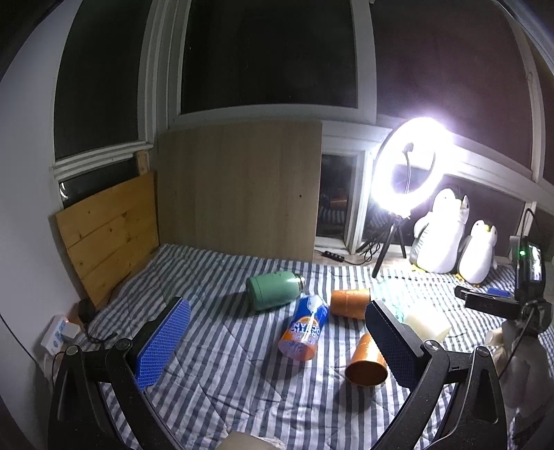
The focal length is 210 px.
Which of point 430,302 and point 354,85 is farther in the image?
point 354,85

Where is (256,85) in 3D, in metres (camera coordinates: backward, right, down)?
(-0.545, -0.064, -0.470)

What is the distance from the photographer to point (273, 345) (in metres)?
0.37

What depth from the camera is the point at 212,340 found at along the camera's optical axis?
37.3 centimetres

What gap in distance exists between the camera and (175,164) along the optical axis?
64.2cm

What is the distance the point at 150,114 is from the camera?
0.59 metres

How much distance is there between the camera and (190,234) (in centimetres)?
68.9

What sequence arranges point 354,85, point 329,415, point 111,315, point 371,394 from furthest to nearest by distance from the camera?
point 354,85
point 111,315
point 371,394
point 329,415

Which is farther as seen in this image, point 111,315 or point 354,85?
point 354,85

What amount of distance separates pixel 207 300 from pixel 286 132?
0.49 meters

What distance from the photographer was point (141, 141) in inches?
23.86

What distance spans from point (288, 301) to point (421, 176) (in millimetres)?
535

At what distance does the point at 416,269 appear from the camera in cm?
59.3

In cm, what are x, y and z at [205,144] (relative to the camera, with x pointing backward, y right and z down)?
(-60.4, -22.6, -28.9)

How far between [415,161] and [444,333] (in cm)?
48.1

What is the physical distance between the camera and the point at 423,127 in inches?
13.94

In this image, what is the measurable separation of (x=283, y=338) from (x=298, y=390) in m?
0.10
